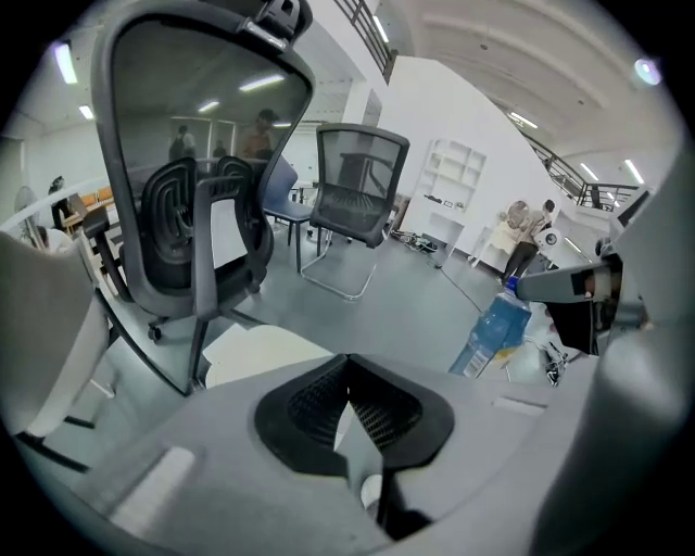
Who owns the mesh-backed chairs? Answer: Can't tell from the photo.
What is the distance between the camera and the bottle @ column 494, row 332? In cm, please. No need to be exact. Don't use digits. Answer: Fourteen centimetres.
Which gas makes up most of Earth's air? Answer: Nitrogen.
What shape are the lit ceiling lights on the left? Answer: They are long, narrow strips.
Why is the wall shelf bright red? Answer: It isn't red; it's white.
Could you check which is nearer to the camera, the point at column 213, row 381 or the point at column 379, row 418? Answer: The point at column 379, row 418.
